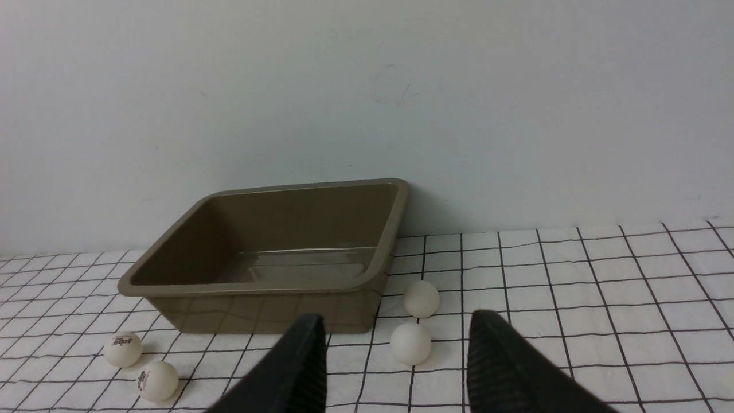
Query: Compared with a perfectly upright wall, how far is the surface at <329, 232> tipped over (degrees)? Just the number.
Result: 2
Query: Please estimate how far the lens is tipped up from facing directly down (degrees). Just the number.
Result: 62
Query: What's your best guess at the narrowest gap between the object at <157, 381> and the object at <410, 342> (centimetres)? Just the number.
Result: 22
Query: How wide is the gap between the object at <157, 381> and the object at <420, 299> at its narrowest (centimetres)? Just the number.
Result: 24
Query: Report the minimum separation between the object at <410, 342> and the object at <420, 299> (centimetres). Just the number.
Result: 5
